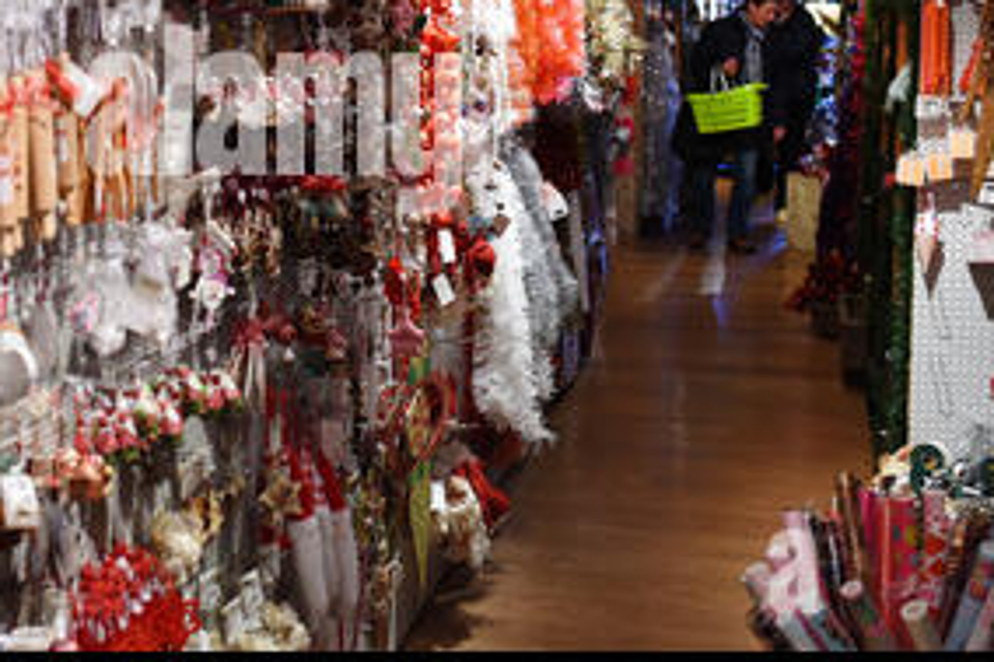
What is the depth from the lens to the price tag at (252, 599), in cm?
329.3
